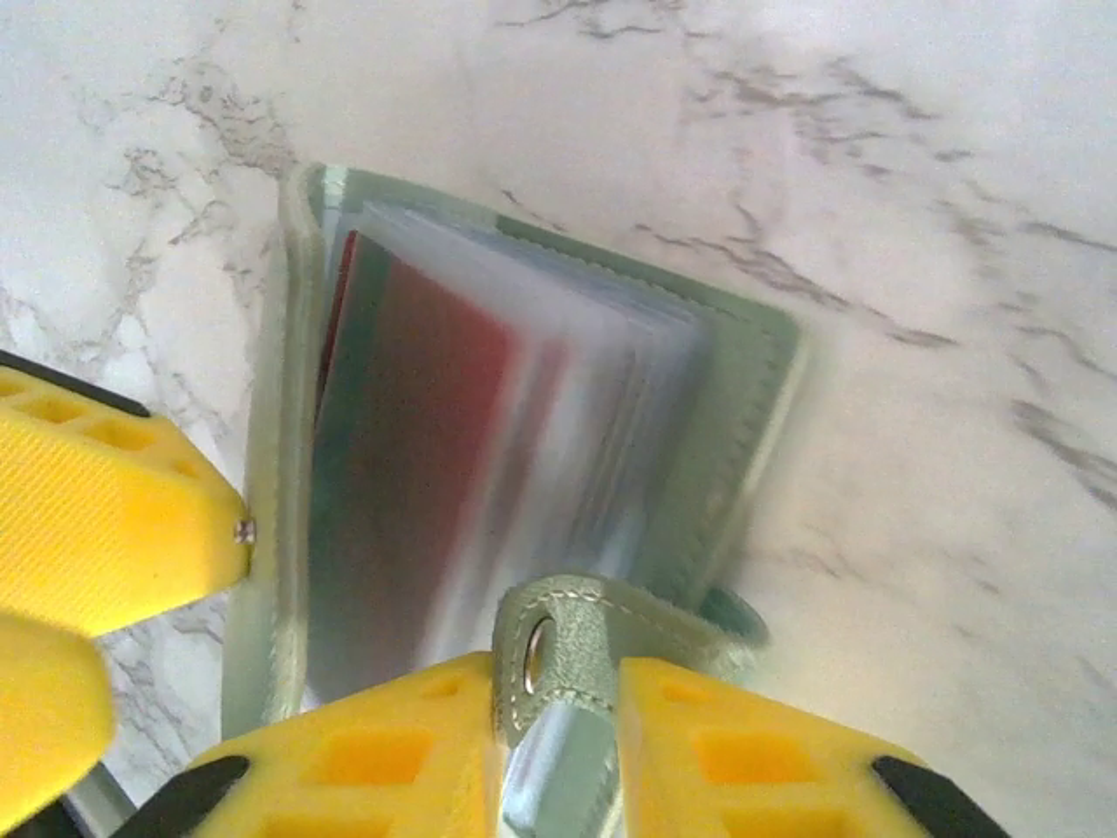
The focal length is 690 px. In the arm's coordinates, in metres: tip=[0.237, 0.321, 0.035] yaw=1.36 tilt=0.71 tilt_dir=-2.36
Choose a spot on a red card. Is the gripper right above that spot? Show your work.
Red card: at (438, 421)
Spot straight below the gripper: (565, 688)
Error right in the picture ~ -0.028 m
Error up in the picture ~ 0.035 m
Picture right, in the arm's axes = (cos(yaw), sin(yaw)) = (cos(1.36), sin(1.36)) = (0.209, 0.978)
Picture up, in the arm's axes = (-sin(yaw), cos(yaw)) = (-0.978, 0.209)
Move = error right * picture right + error up * picture up = -0.028 * (0.209, 0.978) + 0.035 * (-0.978, 0.209) = (-0.040, -0.020) m
New position = tip + move = (0.237, 0.321) + (-0.040, -0.020) = (0.197, 0.301) m
Distance to move = sqrt((-0.040)**2 + (-0.020)**2) = 0.045 m
Lined up (within 0.02 m)? 0.045 >= 0.02, so no
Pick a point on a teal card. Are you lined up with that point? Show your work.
Teal card: at (351, 402)
Spot straight below the gripper: (565, 688)
Error right in the picture ~ -0.052 m
Error up in the picture ~ 0.037 m
Picture right, in the arm's axes = (cos(yaw), sin(yaw)) = (cos(1.36), sin(1.36)) = (0.209, 0.978)
Picture up, in the arm's axes = (-sin(yaw), cos(yaw)) = (-0.978, 0.209)
Move = error right * picture right + error up * picture up = -0.052 * (0.209, 0.978) + 0.037 * (-0.978, 0.209) = (-0.047, -0.043) m
New position = tip + move = (0.237, 0.321) + (-0.047, -0.043) = (0.190, 0.278) m
Distance to move = sqrt((-0.047)**2 + (-0.043)**2) = 0.064 m
Lined up (within 0.02 m)? 0.064 >= 0.02, so no
